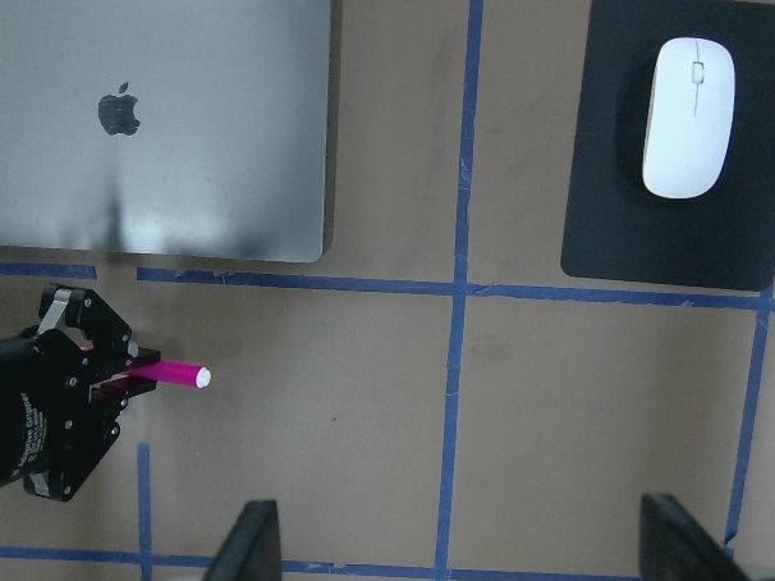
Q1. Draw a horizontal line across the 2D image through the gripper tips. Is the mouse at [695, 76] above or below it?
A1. The mouse at [695, 76] appears above the gripper tips in the 2D image.

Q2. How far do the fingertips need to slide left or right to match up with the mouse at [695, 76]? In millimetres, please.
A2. Close to 185 mm to the right.

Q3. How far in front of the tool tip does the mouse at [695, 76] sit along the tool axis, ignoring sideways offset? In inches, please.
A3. Estimated 10.9 in.

